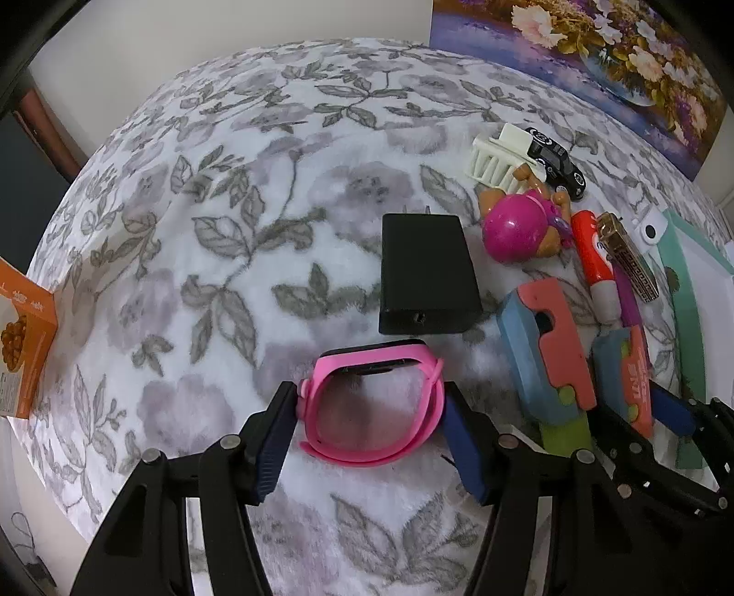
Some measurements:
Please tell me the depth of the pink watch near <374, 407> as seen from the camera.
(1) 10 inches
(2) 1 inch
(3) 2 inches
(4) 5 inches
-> 4
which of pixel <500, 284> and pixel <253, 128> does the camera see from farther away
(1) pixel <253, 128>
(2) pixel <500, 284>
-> 1
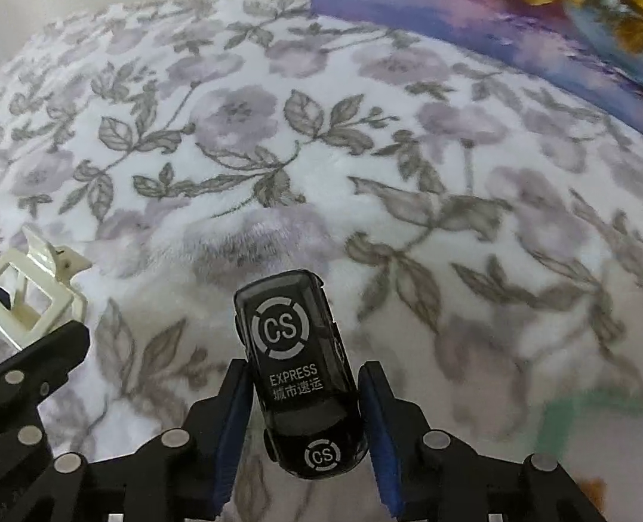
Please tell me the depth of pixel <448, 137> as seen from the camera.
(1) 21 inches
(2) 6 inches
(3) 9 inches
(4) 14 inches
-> 3
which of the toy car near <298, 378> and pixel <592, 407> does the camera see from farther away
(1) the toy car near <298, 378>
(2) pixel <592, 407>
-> 2
